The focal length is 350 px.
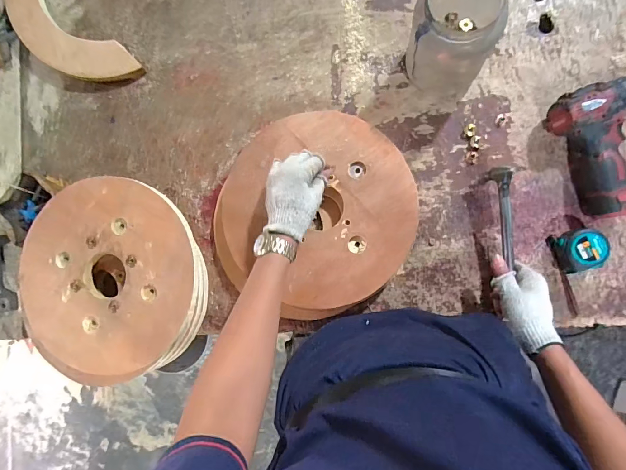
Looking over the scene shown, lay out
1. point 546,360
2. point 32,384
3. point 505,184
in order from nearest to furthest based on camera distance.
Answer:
1. point 546,360
2. point 505,184
3. point 32,384

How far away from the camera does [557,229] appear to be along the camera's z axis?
1.789ft

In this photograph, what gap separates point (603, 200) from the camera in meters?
0.499

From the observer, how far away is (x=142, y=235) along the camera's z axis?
0.559 metres

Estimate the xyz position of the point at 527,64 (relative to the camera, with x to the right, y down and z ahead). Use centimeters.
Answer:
(35.1, -27.8, 56.6)

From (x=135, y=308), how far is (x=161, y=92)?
411mm

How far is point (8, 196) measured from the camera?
0.656 metres

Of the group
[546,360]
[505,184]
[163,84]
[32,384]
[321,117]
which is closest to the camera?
[546,360]

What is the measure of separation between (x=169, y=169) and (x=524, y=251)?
0.647 metres

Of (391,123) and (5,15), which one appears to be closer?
(391,123)

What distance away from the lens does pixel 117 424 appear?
1.466 meters

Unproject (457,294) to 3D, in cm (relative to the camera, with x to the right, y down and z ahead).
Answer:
(23.9, 9.8, 57.1)

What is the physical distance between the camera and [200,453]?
29.5cm

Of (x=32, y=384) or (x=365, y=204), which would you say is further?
(x=32, y=384)

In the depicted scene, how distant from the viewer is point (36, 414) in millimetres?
1521

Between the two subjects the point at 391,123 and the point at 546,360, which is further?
the point at 391,123

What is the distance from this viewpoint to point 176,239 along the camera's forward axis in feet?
1.782

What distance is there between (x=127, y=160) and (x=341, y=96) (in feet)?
1.429

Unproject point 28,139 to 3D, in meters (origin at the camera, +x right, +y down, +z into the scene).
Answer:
(-0.587, -0.196, 0.712)

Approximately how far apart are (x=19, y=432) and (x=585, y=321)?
2.101 metres

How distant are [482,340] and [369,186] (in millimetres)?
275

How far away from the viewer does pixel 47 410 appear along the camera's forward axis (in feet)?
4.962

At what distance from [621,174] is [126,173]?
833 mm
